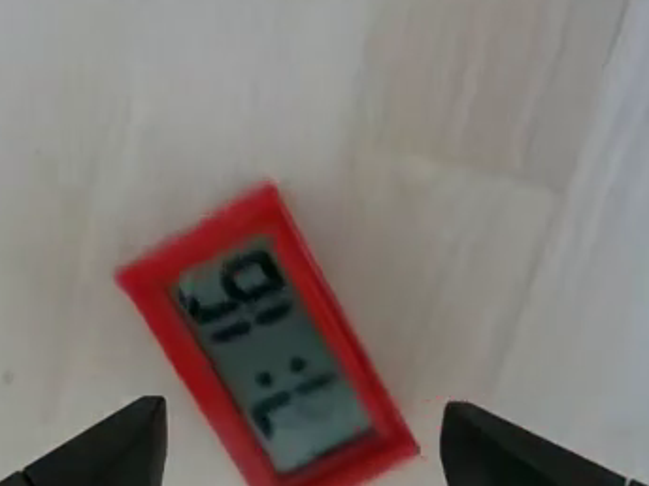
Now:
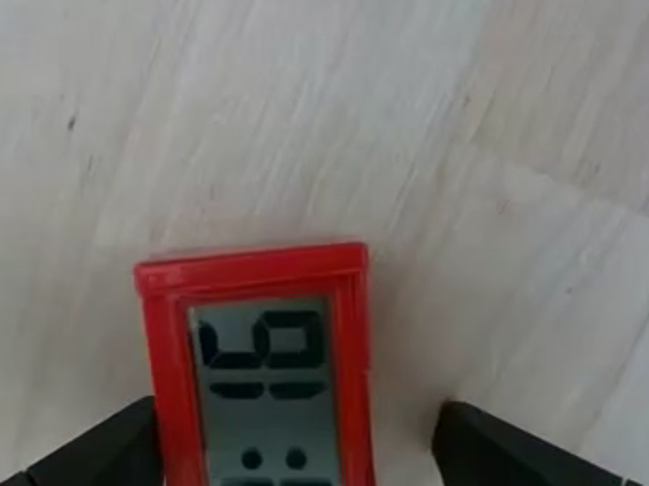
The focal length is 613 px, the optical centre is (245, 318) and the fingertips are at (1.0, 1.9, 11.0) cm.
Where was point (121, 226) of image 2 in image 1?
[104, 238]
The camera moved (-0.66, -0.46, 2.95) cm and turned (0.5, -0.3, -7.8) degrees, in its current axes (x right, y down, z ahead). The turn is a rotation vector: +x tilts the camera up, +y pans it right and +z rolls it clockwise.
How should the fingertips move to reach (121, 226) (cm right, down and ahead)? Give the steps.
Match in image 1: (104, 238)
Lens distortion: small
Corrected for the turn = (104, 238) rotated by (-0.5, 0.3, 7.8) degrees = (119, 225)
Shift in x = 119 - 121 = -2 px, too small to triangulate
Depth: about 9.1 cm
Right of the camera = (x - centre x) * depth / focal length = (121 - 245) * 9.1 / 613 = -1.8 cm
Down from the camera = (y - centre y) * depth / focal length = (226 - 318) * 9.1 / 613 = -1.4 cm
Offset = (right, down, depth) - fingertips = (-1.8, -1.4, 9.1) - (1.0, 1.9, 11.0) = (-2.8, -3.3, -1.9) cm
Would the fingertips close on that exact spot? no
